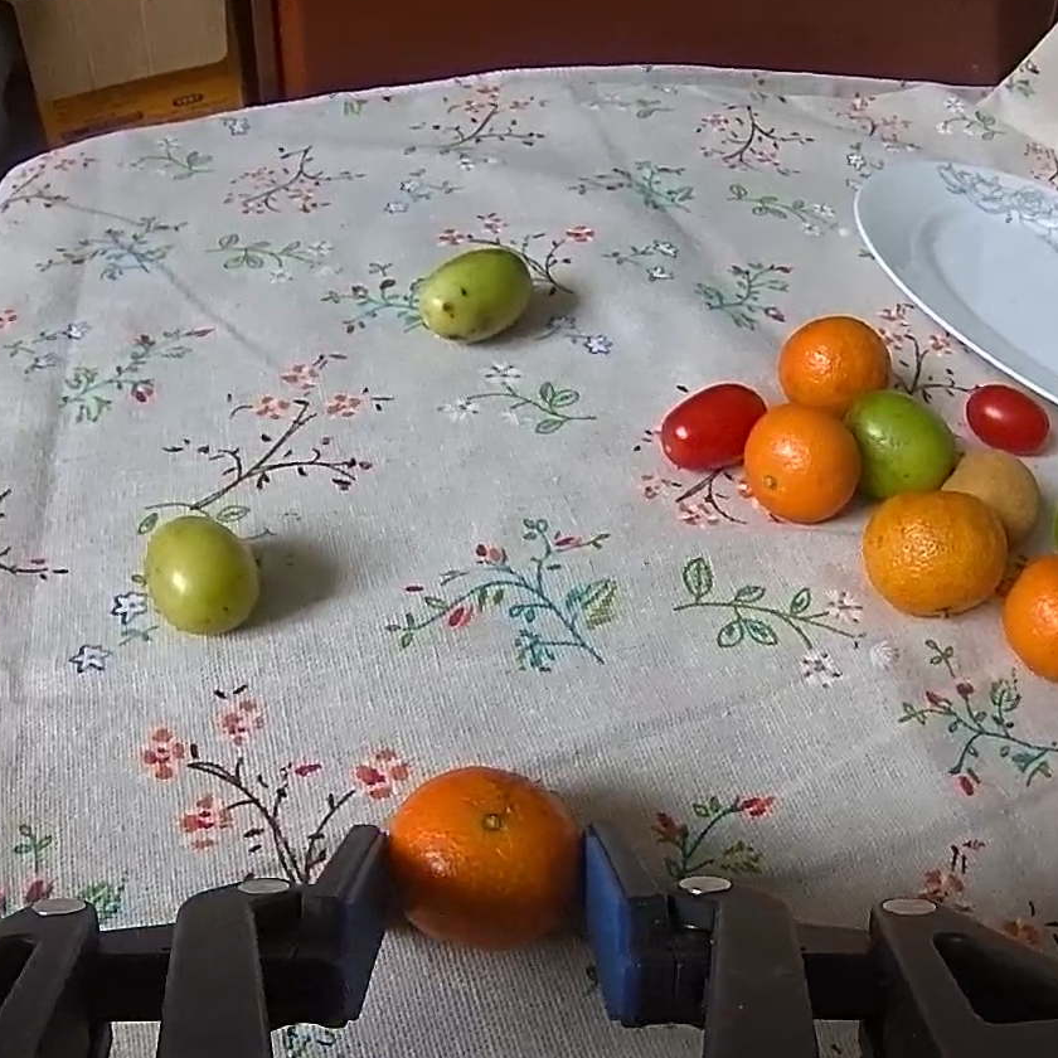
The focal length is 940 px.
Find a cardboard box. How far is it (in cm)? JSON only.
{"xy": [129, 47], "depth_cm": 43.6}
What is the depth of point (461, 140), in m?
0.363
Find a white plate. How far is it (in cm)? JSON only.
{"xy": [1032, 275], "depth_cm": 31.9}
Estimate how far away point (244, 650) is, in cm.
19.9
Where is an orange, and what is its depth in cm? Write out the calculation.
Position in the image: (486, 849)
Endpoints: (484, 767), (484, 947)
Size in the image = 947 - 767 = 180 px
Real size: about 2.9 cm
Depth = focal length * real size / size in the image = 940 * 2.9 / 180 = 15.1 cm
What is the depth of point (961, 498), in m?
0.198
